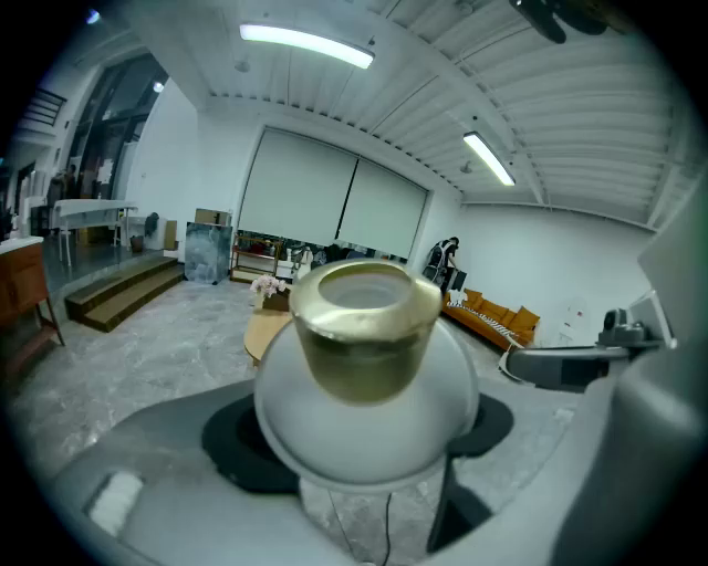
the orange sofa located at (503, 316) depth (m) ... 2.2
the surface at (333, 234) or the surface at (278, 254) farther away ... surface at (333, 234)
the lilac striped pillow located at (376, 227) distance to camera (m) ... Lilac striped pillow not visible.
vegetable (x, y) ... Not visible.
